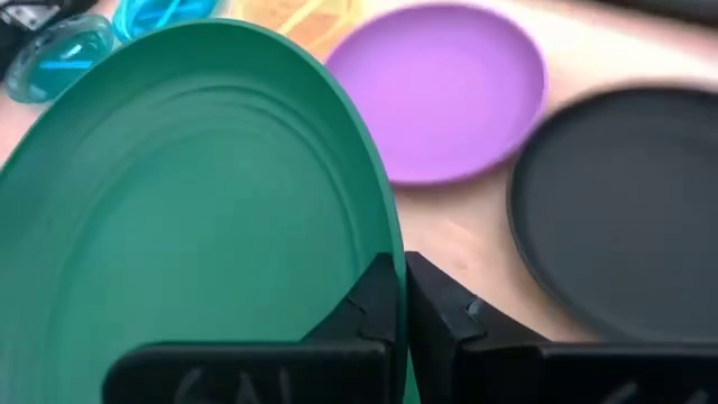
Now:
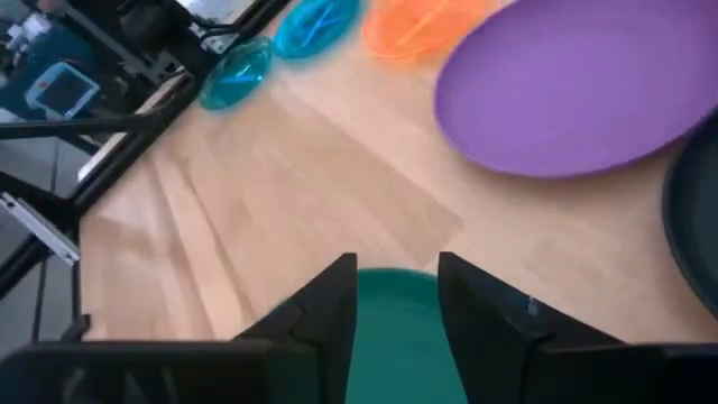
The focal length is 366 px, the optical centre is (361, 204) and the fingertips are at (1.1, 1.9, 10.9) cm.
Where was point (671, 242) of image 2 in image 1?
[515, 239]
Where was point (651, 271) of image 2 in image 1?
[502, 262]
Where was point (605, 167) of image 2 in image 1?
[466, 172]
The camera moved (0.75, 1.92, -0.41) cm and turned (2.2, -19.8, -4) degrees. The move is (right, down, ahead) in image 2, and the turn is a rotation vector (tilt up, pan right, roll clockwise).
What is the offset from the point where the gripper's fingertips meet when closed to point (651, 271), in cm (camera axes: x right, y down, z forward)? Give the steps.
Same point in image 1: (502, 262)
Lens distortion: small
Without the rotation = (502, 262) rotated by (-2.2, 19.8, 4) degrees = (673, 309)
Disparity in y = 309 - 271 = 38 px
Pixels from centre = 309 - 204 = 105 px
Depth = (focal length × move down - pixels from centre × move ahead) / disparity = (366 × 1.92 - 105 × (-0.41)) / 38 = (702.72 - (-43.05)) / 38 = 745.77 / 38 = 19.6 cm
Right of the camera ≈ 15.7 cm
Down from the camera ≈ 3.6 cm
From the fingertips = (right, down, depth) - fingertips = (15.7, 3.6, 19.6) - (1.1, 1.9, 10.9) = (14.6, 1.7, 8.7) cm
Would the fingertips close on that exact spot? no
